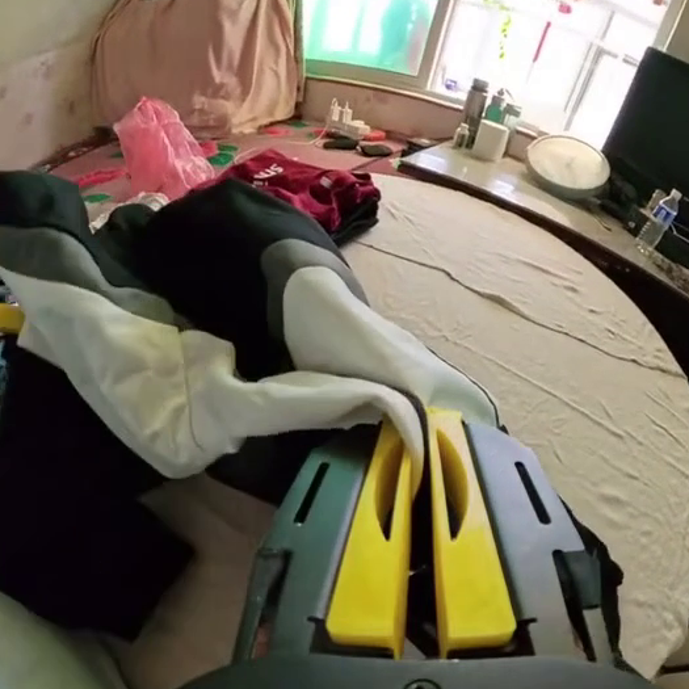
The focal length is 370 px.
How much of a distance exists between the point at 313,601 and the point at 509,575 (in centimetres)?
3.9

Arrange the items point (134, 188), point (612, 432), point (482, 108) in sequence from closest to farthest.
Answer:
point (612, 432) < point (134, 188) < point (482, 108)

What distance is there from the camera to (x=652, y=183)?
3.017 ft

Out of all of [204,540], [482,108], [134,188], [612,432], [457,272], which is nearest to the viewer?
[204,540]

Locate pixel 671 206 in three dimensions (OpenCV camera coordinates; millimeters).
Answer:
(878, -446, 744)

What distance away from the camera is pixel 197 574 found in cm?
27.6

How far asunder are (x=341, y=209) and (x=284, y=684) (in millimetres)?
650

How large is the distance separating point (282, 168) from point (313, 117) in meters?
1.203

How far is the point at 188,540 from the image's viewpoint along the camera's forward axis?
298 mm

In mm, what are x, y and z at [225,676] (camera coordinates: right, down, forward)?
(-22, 50, 41)

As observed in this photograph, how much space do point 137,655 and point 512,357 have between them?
0.567 meters

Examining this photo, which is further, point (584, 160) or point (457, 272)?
point (584, 160)

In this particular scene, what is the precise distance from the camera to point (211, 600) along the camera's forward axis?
26.0cm

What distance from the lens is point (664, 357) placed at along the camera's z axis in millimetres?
550

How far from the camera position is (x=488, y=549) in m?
0.063

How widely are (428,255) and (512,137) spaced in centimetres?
97.6

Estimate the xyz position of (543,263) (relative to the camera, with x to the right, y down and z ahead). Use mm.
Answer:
(422, -192, 720)

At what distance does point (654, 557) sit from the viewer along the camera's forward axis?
279 millimetres

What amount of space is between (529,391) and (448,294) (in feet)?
0.694

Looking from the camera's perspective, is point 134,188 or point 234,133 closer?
point 134,188

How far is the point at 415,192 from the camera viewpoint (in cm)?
89.1

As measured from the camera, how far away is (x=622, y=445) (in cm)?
39.5
